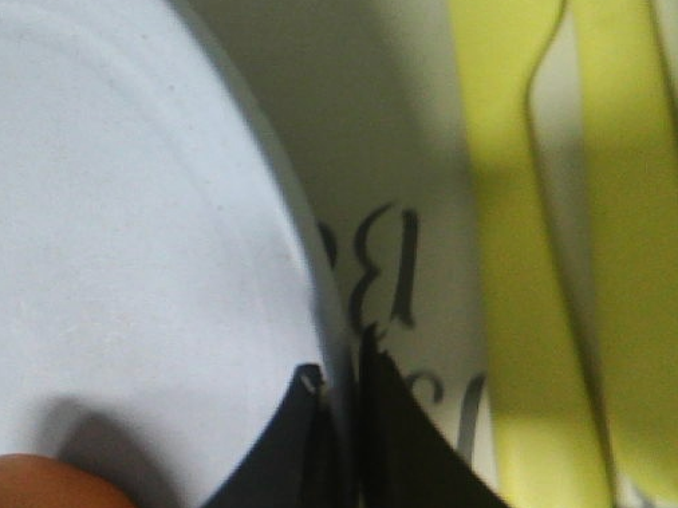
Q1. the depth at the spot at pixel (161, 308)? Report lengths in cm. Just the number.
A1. 15.0

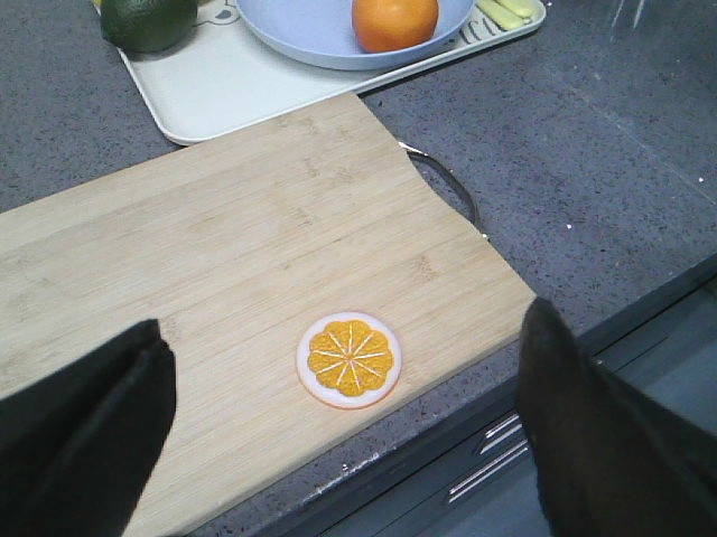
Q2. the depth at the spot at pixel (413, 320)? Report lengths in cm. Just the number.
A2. 32.3

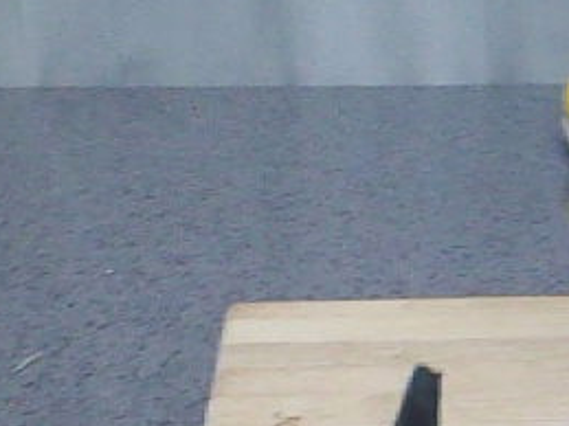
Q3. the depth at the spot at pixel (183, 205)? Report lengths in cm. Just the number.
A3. 58.1

